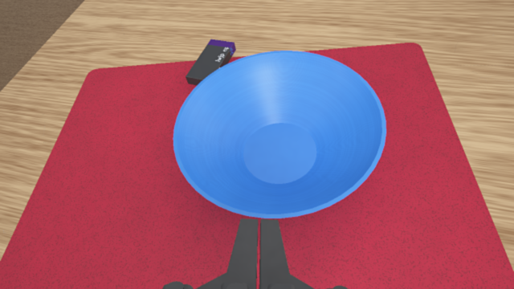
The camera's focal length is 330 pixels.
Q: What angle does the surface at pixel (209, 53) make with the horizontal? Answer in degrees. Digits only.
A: 0
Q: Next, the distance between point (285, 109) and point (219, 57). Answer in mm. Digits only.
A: 153
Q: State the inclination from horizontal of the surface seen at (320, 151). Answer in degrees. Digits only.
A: 38
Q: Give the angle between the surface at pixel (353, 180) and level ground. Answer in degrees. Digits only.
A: 52
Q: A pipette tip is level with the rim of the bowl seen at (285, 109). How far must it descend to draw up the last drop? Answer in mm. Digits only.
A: 63
